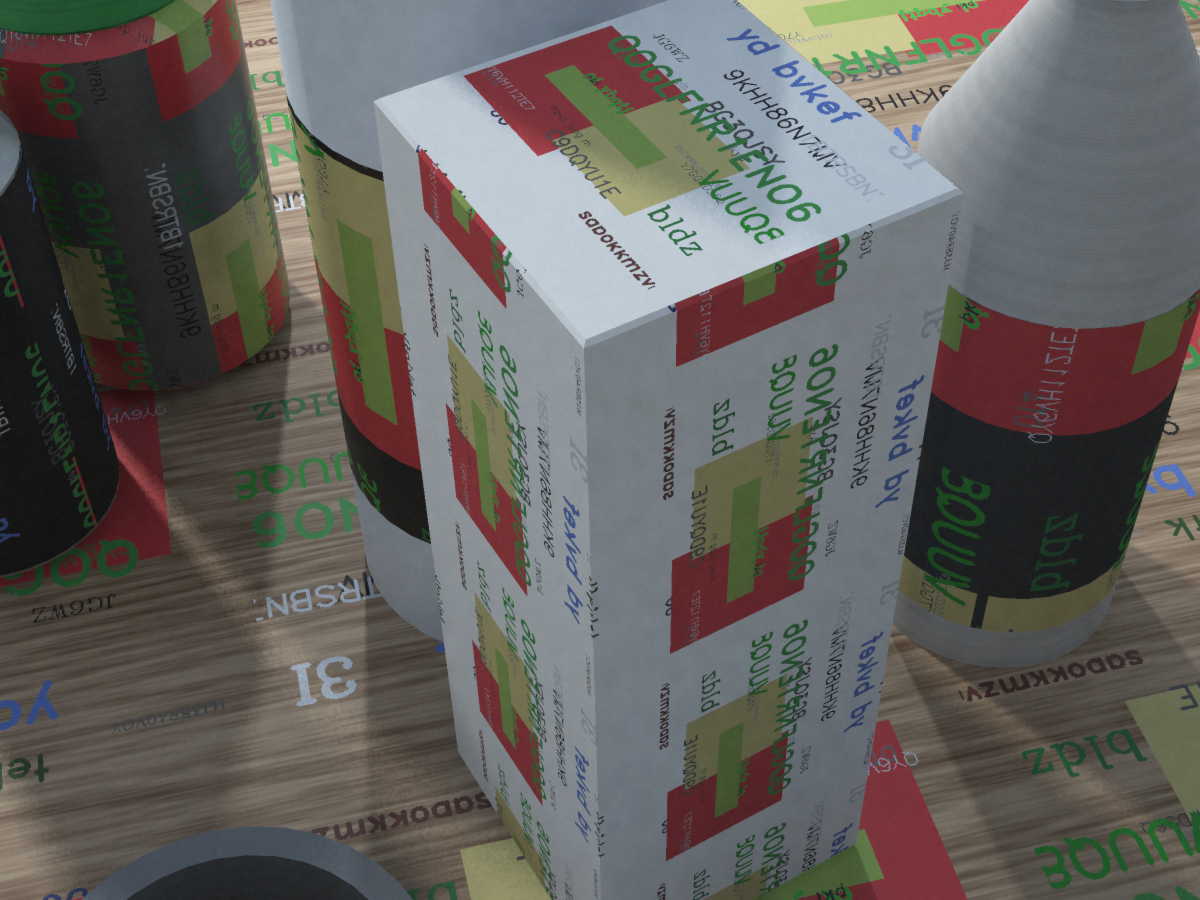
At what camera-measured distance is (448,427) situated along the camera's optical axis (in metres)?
0.342

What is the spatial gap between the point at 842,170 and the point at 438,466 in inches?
4.40

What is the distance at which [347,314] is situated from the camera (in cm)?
40.2

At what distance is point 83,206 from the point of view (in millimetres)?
481

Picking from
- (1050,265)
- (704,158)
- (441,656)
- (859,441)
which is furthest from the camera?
(441,656)

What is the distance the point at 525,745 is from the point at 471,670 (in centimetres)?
2.6

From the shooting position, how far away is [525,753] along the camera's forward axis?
0.386m

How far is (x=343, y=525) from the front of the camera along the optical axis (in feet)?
1.644

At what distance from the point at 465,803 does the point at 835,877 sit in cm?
9.1

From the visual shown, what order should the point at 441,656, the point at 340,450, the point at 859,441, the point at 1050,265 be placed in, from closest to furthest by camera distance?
the point at 859,441 < the point at 1050,265 < the point at 441,656 < the point at 340,450

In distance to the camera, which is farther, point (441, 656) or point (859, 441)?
point (441, 656)

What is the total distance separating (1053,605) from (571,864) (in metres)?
0.143

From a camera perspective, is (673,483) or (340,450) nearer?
(673,483)

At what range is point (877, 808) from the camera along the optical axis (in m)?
0.435

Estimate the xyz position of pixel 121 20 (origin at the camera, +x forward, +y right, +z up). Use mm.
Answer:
(448, -120, 108)

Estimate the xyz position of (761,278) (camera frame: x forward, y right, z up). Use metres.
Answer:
(0.273, 0.025, 0.026)

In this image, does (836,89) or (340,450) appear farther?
(340,450)

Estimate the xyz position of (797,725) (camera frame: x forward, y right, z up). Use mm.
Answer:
(373, 41, -58)

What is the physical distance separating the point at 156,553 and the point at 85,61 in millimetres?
135

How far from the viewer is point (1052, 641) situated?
458 mm

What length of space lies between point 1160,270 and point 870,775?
5.77 inches

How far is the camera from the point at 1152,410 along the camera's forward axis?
40.6 centimetres

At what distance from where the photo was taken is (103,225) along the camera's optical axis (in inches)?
19.13
